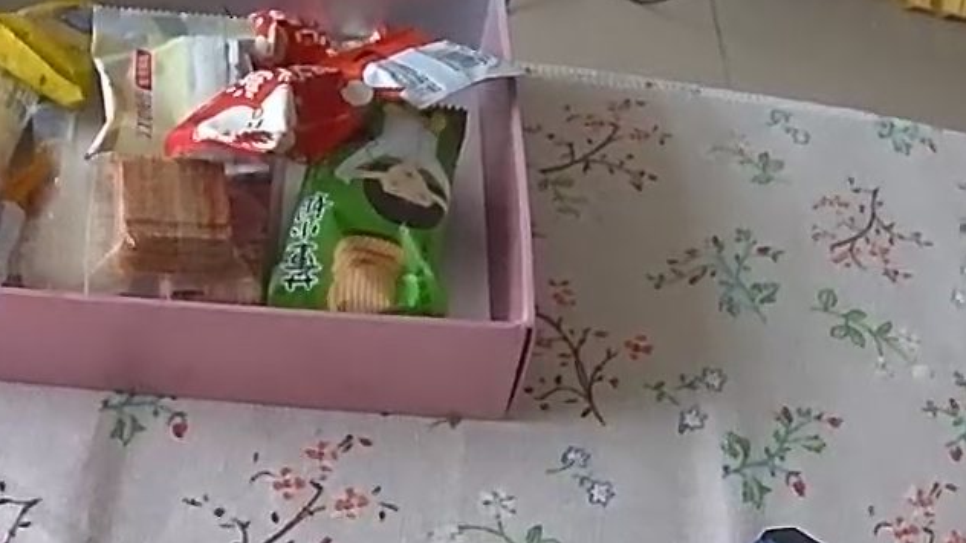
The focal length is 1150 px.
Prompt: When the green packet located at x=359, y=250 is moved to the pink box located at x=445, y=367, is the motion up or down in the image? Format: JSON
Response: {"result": "down"}

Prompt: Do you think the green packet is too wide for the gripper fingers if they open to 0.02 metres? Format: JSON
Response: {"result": true}

